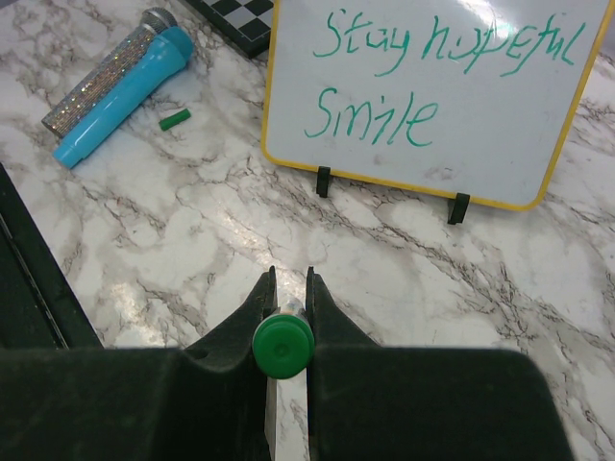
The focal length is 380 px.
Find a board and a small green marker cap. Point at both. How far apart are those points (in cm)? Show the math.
Board: at (445, 98), depth ≈ 36.5 cm
Small green marker cap: at (291, 343), depth ≈ 7.4 cm
Offset across the image ≈ 20.4 cm
Depth offset = 36.5 - 7.4 = 29.1 cm
Distance = √(offset across the image² + depth offset²) = √(20.4² + 29.1²) = 35.5 cm
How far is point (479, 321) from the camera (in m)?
0.362
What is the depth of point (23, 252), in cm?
42.5
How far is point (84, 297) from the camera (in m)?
0.394
